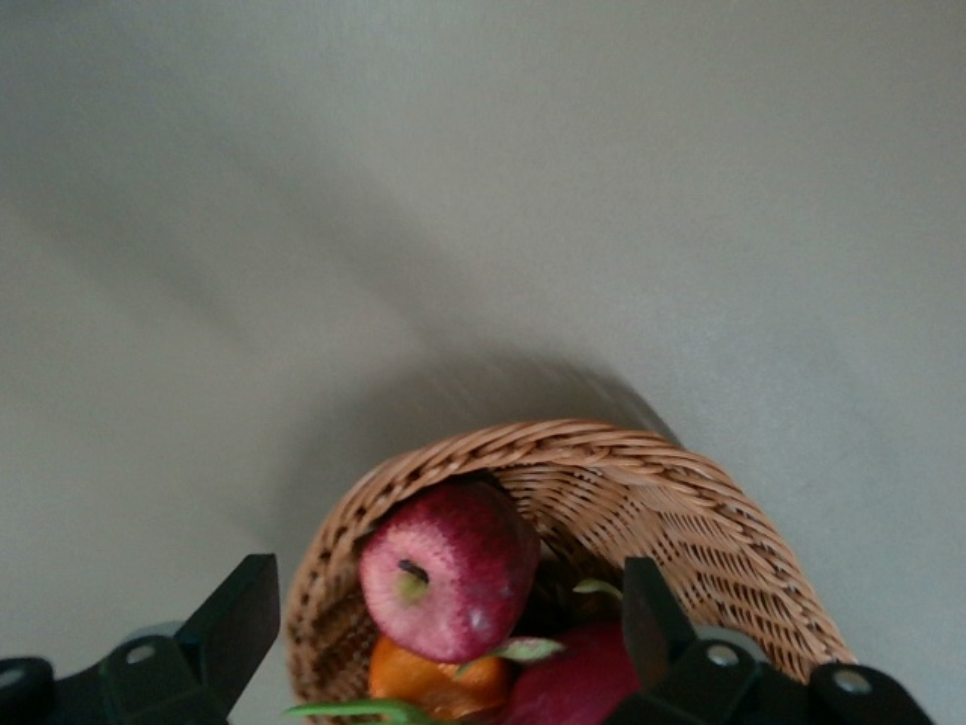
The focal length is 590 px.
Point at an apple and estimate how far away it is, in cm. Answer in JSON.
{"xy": [447, 567], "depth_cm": 22.9}
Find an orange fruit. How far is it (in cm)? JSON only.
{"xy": [430, 686], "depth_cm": 26.6}
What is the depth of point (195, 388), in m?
0.303
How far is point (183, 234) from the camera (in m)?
0.284
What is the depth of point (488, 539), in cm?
23.8
